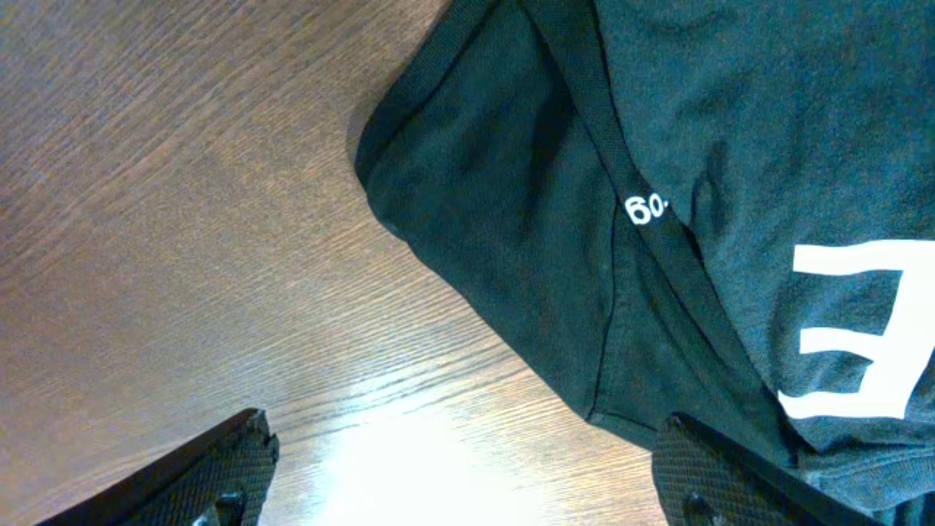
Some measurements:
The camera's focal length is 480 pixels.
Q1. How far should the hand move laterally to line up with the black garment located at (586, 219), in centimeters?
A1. Right 4.7cm.

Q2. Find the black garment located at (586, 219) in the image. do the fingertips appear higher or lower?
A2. Lower.

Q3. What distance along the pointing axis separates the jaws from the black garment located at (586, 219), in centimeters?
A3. Approx. 10.3cm.

